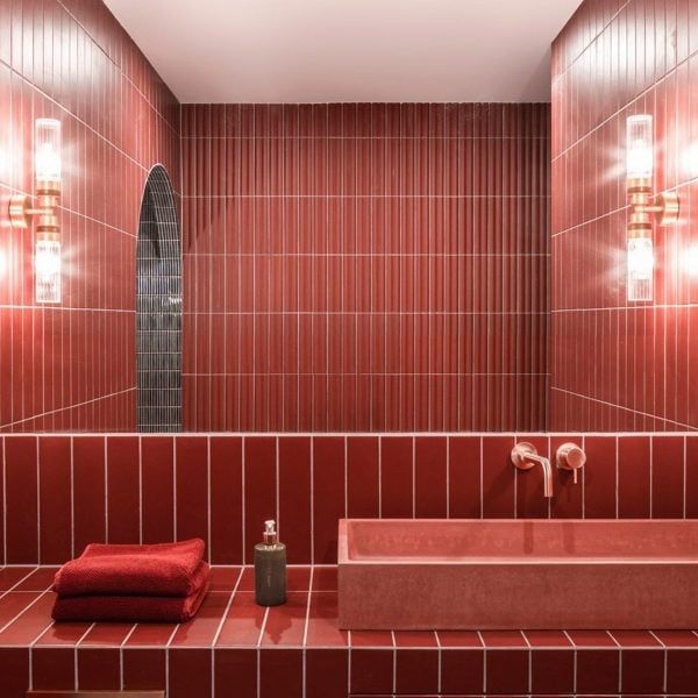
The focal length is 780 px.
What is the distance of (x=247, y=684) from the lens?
1.45m

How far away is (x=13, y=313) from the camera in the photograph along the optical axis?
1871 mm

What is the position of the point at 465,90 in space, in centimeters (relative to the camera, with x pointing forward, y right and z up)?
(195, 29, 65)

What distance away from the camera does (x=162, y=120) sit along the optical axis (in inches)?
77.2

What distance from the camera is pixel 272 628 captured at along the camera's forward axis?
154 cm

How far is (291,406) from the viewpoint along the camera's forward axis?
1.97 m

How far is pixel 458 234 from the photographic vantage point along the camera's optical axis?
1.92 meters

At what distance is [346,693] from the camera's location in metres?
1.45

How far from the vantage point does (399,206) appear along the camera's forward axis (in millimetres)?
1953

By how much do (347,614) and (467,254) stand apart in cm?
90

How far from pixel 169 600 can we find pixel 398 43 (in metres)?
1.45

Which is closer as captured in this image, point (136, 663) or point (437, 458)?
point (136, 663)

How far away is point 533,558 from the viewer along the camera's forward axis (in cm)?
189

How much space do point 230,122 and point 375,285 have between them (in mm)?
547

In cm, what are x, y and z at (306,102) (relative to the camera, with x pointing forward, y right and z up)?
(198, -11, 63)

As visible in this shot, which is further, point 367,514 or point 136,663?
point 367,514

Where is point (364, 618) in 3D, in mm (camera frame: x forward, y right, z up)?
(1527, 31, -529)

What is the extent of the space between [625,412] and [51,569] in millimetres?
1486

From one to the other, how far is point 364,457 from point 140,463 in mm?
565

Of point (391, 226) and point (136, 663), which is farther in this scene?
point (391, 226)

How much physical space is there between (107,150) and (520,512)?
1400 millimetres
